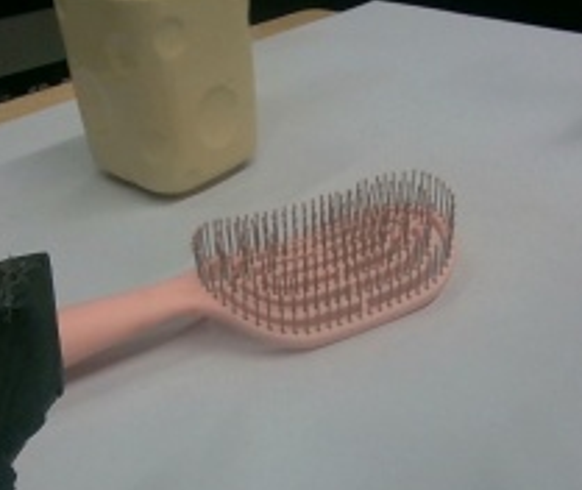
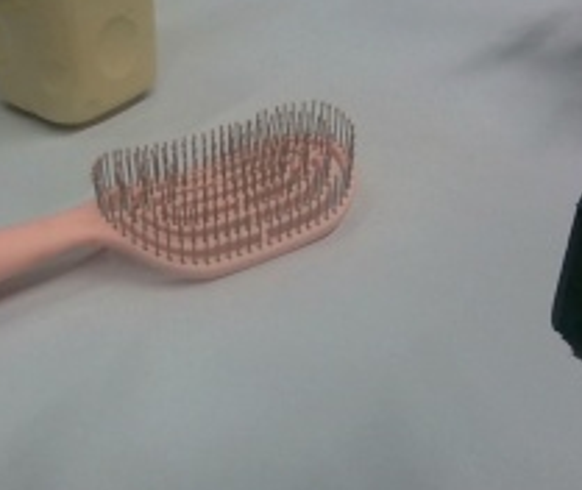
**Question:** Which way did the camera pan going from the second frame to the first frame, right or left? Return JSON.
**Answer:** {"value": "left"}

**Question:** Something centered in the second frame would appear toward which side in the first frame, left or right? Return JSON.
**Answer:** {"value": "right"}

